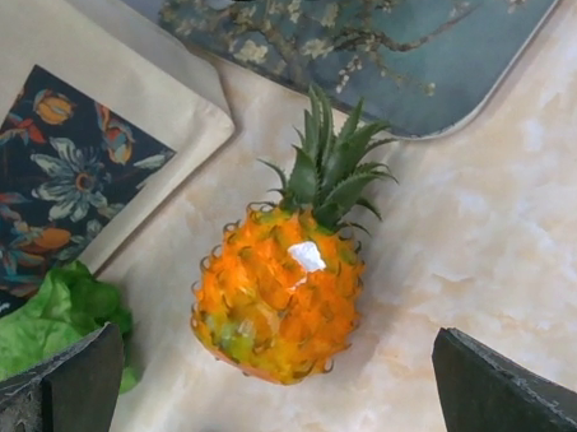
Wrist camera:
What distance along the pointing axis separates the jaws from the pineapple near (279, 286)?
I'd say 4.3 in.
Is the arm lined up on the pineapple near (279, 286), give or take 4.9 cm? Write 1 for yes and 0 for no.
0
